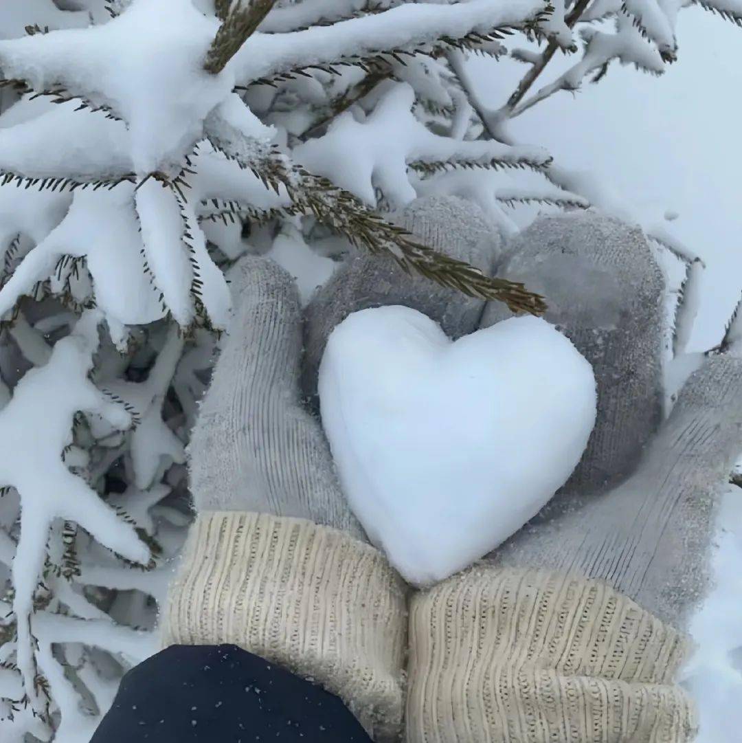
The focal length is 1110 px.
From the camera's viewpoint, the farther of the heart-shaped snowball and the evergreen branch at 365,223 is the heart-shaped snowball.
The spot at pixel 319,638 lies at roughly 0.49 meters from the camera.
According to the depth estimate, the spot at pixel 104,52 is 0.40 meters from the camera.
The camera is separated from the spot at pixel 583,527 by 0.52 meters.
